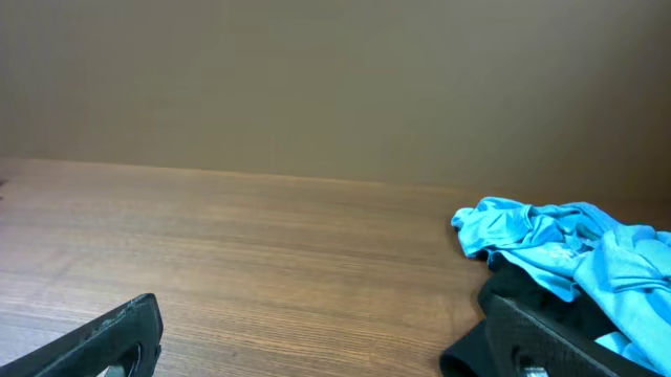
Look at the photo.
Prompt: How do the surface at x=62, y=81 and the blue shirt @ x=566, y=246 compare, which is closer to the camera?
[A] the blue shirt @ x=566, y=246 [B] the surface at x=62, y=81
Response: [A]

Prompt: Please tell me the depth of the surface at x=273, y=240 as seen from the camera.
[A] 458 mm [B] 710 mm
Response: [A]

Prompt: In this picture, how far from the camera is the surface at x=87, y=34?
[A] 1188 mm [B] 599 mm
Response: [B]

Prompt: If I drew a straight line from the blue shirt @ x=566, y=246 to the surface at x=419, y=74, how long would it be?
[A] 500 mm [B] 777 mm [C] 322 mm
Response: [C]

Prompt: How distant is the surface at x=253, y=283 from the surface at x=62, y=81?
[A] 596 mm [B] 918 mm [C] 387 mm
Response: [A]

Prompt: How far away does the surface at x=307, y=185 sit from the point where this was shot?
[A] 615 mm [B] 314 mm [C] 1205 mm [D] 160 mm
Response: [A]

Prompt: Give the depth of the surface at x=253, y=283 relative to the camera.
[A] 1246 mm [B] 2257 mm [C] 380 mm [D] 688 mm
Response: [C]

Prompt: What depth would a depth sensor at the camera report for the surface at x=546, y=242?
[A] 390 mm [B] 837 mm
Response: [A]

